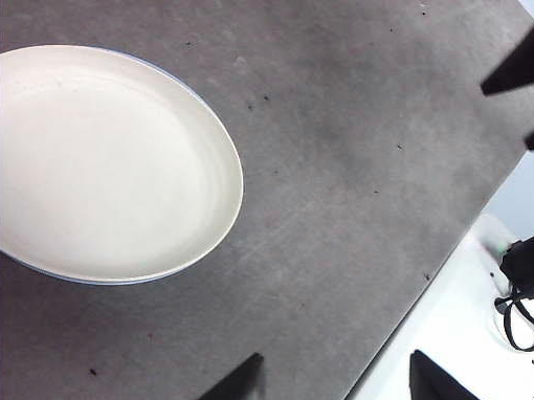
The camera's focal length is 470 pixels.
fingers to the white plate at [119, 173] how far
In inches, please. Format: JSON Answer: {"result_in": 12.1}
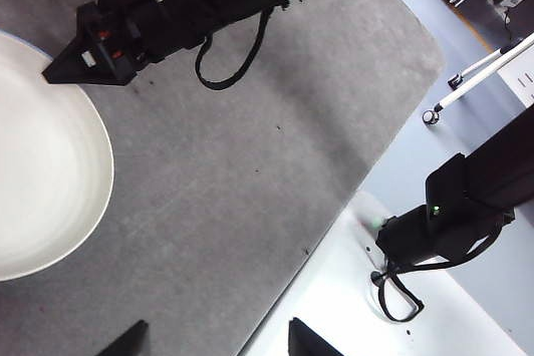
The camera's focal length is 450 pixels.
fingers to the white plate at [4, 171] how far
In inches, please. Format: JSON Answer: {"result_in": 11.4}
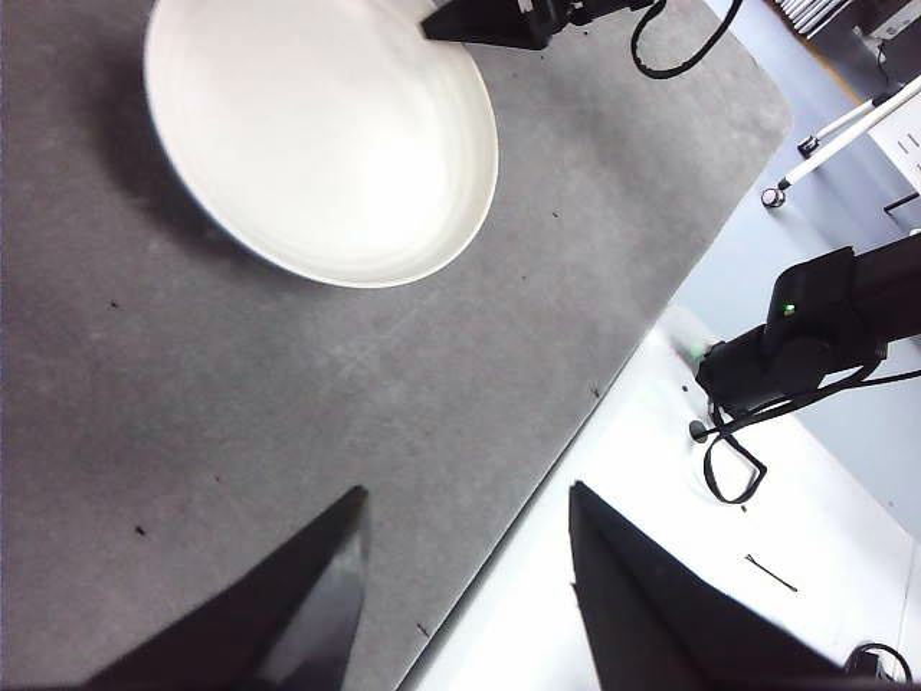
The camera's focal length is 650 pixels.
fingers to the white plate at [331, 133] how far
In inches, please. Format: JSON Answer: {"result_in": 15.7}
